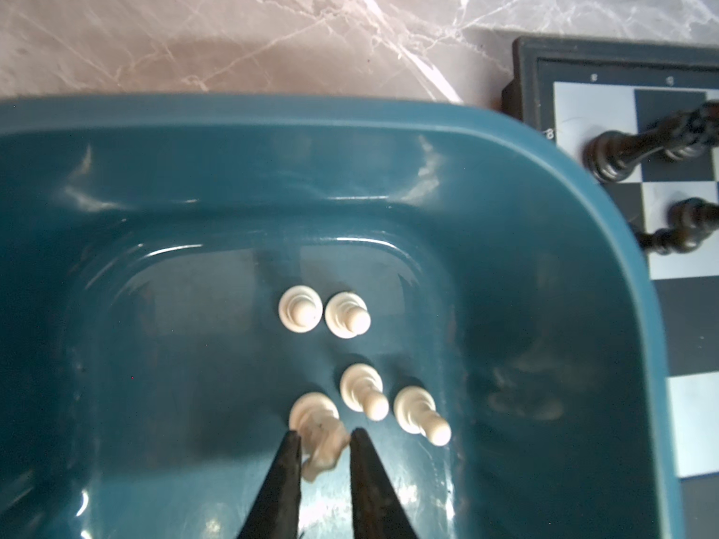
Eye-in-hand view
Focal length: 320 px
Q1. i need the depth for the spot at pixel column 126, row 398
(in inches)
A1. Estimated at 4.0 in.

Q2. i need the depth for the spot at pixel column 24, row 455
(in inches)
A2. Estimated at 3.2 in.

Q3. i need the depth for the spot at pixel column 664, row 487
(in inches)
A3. Estimated at 2.9 in.

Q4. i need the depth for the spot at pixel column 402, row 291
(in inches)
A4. Estimated at 4.9 in.

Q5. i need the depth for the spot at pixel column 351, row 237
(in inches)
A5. Estimated at 4.7 in.

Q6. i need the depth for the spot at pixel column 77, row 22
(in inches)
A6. Estimated at 4.1 in.

